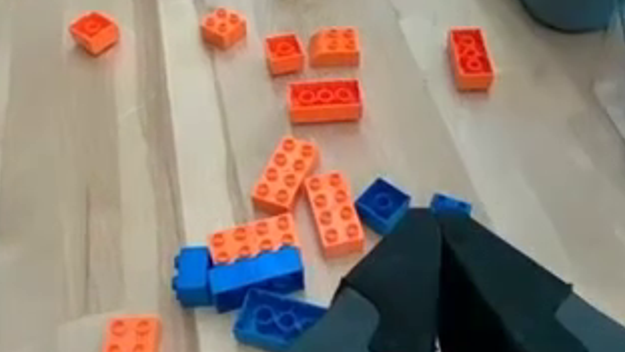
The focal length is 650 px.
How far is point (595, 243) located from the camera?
499 mm

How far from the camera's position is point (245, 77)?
613mm

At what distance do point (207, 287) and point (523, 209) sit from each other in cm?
25.3

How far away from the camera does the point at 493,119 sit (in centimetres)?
57.5

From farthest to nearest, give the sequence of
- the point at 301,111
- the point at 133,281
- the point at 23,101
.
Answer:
the point at 23,101, the point at 301,111, the point at 133,281

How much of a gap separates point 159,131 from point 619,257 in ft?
1.291

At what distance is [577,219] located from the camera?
512 mm

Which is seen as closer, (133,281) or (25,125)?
(133,281)

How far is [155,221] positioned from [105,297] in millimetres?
67

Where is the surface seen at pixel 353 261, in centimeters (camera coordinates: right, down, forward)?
(3.2, 6.3, 49.7)

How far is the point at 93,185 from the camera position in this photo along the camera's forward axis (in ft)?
1.799

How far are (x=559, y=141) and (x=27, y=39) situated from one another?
1.684ft

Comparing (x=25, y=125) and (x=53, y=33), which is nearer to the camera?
(x=25, y=125)

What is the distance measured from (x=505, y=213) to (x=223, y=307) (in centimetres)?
23.0

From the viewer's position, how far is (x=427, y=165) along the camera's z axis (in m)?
0.549

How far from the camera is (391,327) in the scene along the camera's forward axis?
0.219 feet

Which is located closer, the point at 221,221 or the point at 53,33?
the point at 221,221

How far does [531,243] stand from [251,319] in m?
0.220

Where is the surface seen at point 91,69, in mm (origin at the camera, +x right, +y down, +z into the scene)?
(-205, -101, 625)

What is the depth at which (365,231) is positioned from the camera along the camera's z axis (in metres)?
0.509

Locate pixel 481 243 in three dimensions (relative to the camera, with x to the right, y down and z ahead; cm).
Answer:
(2.3, 0.9, 8.9)

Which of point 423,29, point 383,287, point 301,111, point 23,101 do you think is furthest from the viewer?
point 423,29

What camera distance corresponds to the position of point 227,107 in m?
0.593
